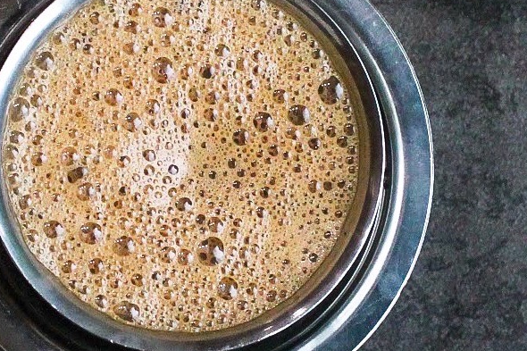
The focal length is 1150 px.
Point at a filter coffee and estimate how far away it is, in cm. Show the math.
Location: (182, 153)
Endpoints: (3, 169), (364, 137)
Apparent size = √((364 − 3)² + (169 − 137)²) = 362 px
True size ≈ 7.6 cm
Depth = focal length × true size / apparent size = 1150 × 7.6 / 362 = 24.1 cm
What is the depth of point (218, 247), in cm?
23.9
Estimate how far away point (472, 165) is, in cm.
26.9
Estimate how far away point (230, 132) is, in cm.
23.9
